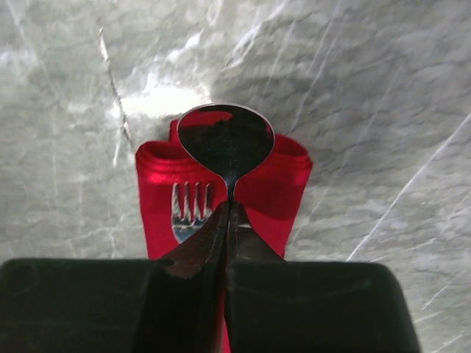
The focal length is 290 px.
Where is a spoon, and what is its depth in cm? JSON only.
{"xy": [228, 137], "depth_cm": 11.7}
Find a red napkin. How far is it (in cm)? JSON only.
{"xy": [270, 190], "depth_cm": 14.5}
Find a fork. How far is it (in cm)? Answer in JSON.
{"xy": [192, 211], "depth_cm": 15.4}
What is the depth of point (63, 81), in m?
0.139
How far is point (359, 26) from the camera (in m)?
0.118
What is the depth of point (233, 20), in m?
0.120
